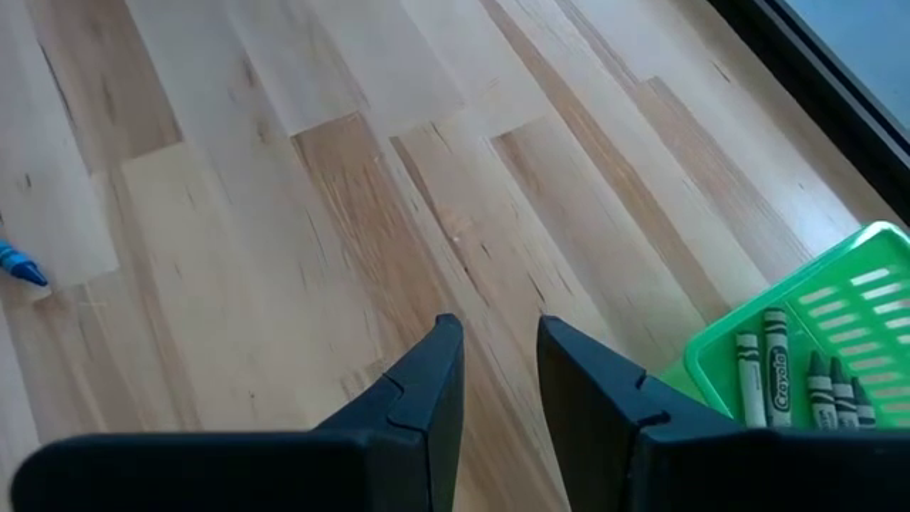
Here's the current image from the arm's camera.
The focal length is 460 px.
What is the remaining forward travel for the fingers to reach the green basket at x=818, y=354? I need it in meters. 0.090
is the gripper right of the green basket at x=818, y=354 no
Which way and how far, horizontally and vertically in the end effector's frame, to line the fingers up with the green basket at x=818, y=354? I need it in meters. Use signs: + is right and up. (0.156, -0.063)
